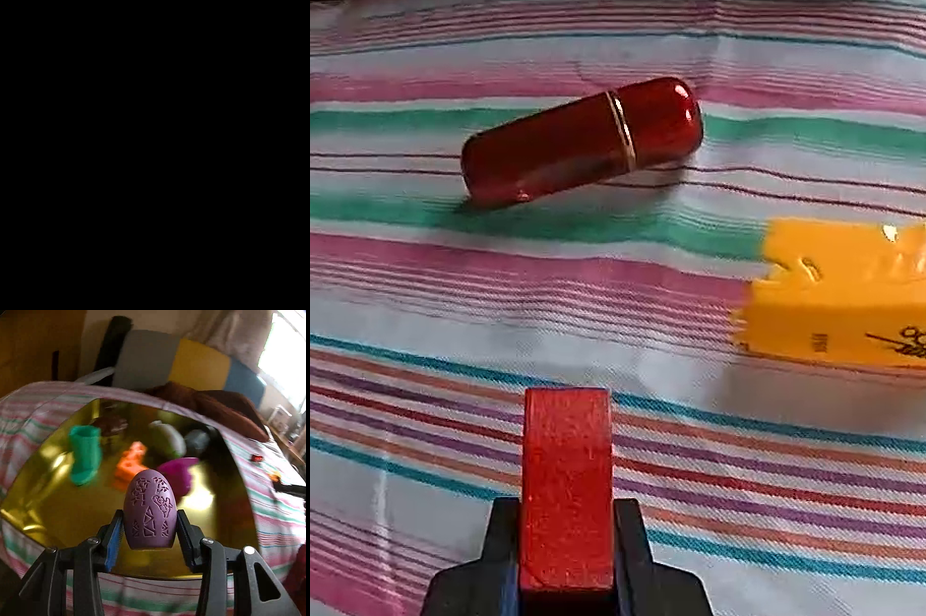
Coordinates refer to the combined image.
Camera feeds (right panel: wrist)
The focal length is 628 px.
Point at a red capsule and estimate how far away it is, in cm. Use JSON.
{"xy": [580, 140], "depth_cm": 17.4}
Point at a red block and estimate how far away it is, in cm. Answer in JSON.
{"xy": [565, 490], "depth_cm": 10.6}
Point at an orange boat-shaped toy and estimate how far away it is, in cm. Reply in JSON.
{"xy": [880, 297], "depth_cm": 12.5}
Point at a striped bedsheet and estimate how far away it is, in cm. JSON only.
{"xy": [870, 556], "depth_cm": 12.0}
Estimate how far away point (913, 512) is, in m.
0.122
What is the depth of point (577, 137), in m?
0.174
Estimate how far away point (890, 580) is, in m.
0.116
